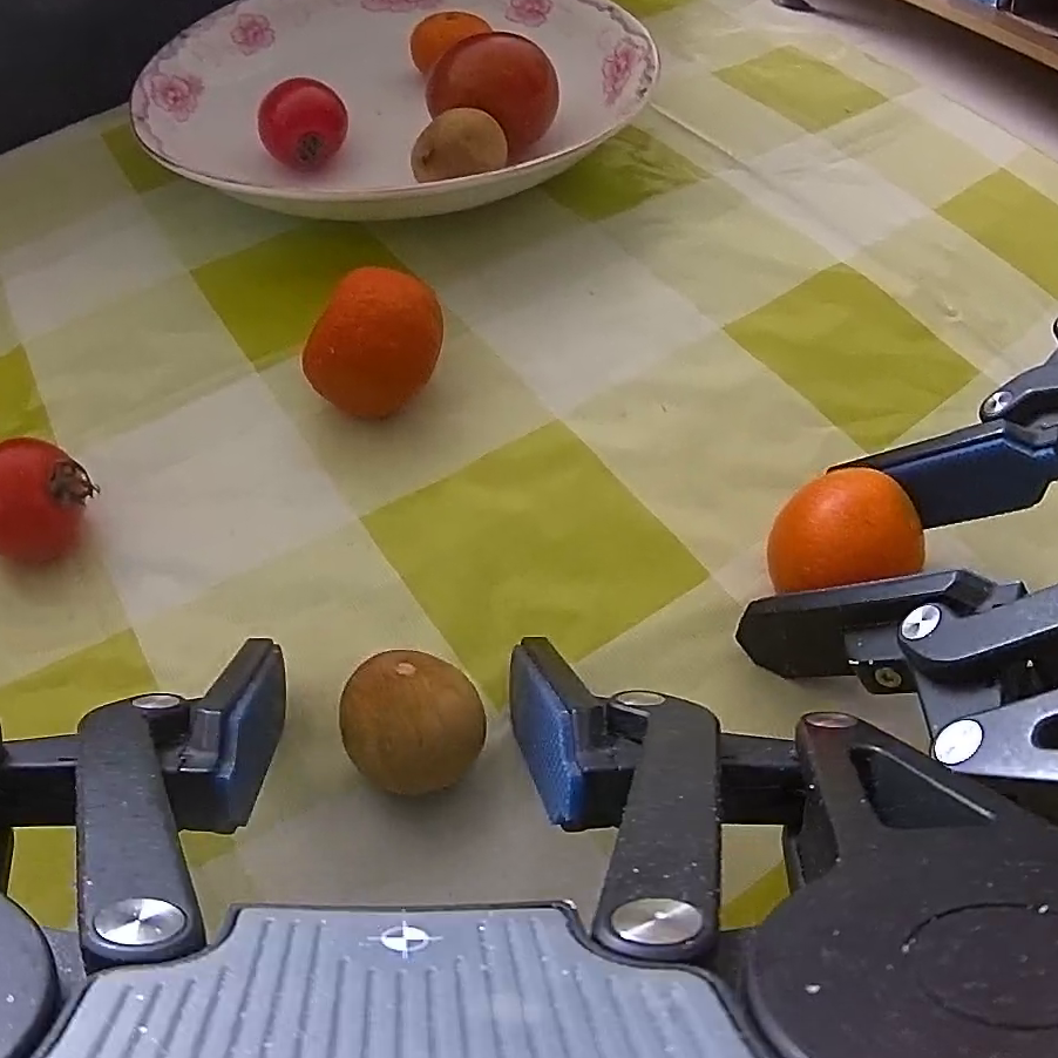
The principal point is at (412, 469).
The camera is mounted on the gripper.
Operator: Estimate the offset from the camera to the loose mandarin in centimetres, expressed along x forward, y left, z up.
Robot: (19.7, 0.7, 2.6)
